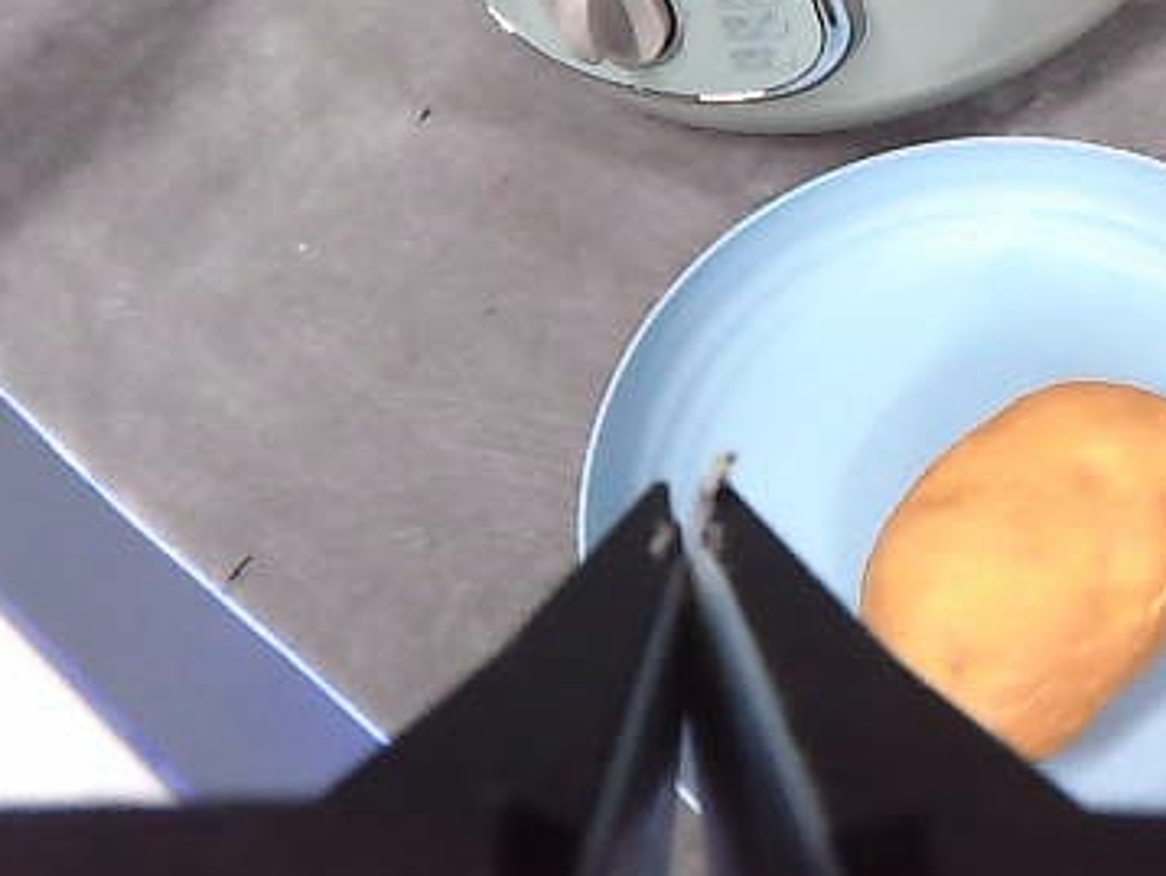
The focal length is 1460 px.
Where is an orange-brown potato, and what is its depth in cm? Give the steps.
Position in the image: (1037, 568)
Opposite edges: (956, 443), (1161, 648)
Size in pixels = sqrt((1161 - 956)**2 + (648 - 443)**2) = 290 px
Physical size ~ 5.8 cm
Distance from the camera = focal length * physical size / size in pixels = 1460 * 5.8 / 290 = 29.2 cm
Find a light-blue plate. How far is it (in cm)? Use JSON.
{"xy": [936, 281], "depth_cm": 40.0}
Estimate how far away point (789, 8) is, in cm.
36.4
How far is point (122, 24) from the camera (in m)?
0.552
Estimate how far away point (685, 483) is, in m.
0.387
